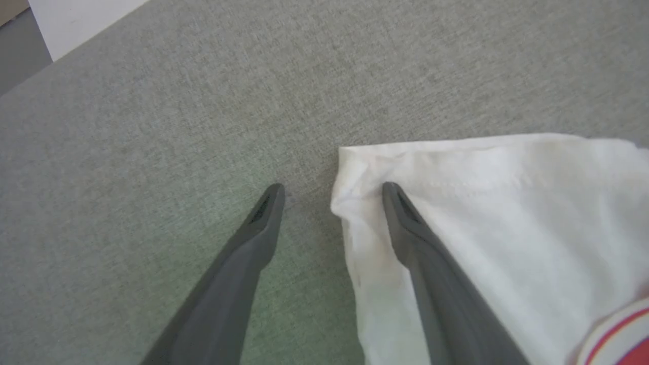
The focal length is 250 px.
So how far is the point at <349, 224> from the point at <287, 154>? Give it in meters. 0.037 m
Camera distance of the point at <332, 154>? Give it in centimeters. 9.8 cm
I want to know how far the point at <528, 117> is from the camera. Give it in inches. 3.7 in
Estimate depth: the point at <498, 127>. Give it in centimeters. 9.4 cm
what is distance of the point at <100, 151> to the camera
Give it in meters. 0.105 m
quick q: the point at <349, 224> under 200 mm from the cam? yes
